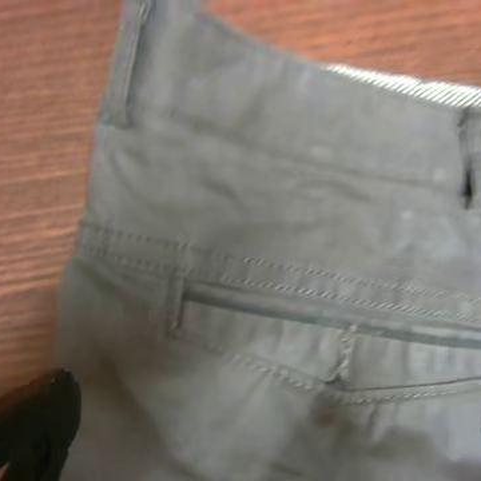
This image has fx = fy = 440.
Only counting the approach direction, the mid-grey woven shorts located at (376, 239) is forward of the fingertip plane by 3.6 in.
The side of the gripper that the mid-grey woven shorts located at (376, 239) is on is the right.
